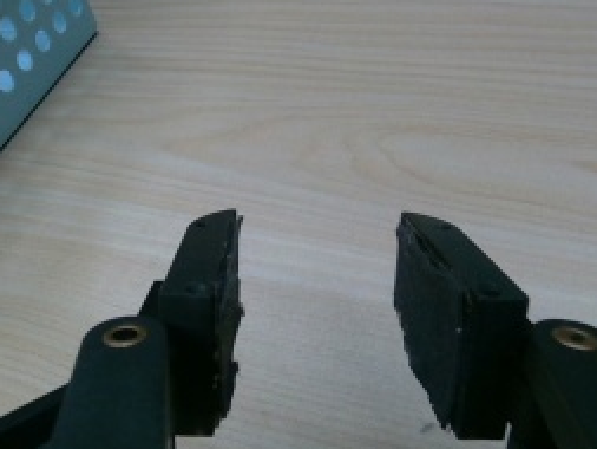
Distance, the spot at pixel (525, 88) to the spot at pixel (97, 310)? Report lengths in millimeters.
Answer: 183 millimeters
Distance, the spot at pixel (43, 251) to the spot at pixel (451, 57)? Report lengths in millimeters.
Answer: 186 millimeters
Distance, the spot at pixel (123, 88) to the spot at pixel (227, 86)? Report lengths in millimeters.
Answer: 51 millimeters
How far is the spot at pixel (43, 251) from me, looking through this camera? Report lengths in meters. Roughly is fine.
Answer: 0.18 meters
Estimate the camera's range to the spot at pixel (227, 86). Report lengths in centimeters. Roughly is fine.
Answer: 23 centimeters
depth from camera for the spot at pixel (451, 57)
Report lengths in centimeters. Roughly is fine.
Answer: 23 centimeters
